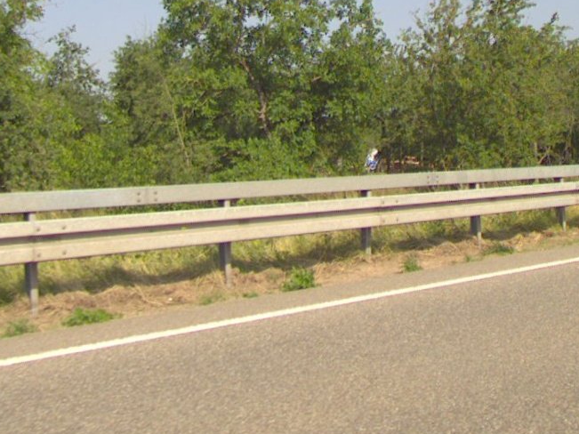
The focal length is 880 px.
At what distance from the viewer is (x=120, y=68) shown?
4854cm

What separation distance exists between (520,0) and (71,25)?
2383 centimetres

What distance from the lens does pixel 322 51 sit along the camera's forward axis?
40.4m

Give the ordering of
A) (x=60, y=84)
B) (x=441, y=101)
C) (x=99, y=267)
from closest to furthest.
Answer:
(x=99, y=267) → (x=441, y=101) → (x=60, y=84)

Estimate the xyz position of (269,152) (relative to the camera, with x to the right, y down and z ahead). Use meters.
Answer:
(-0.84, -2.69, 38.02)

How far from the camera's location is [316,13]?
43234 mm

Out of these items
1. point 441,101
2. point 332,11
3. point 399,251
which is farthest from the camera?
point 332,11

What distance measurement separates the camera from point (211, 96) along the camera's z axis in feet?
130

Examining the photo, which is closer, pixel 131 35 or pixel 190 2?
pixel 190 2

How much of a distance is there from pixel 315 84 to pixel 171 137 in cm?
928

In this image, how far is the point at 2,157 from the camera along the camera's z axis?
22.9 m

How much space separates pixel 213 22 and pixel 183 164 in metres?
8.28

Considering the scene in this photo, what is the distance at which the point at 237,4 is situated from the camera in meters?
41.4

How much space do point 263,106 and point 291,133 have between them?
278 cm

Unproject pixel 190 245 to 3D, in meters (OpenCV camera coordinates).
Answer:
(-0.93, 0.24, 8.31)

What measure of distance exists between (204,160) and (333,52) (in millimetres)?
7997

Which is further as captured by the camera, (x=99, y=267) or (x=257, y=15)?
(x=257, y=15)

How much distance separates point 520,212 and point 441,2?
28616mm

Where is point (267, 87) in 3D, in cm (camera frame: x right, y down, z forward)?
(-114, -632, 4425)

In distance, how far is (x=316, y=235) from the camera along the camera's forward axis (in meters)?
9.78

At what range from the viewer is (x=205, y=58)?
137 ft

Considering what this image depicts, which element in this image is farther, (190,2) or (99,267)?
(190,2)

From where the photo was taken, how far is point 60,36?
4662cm
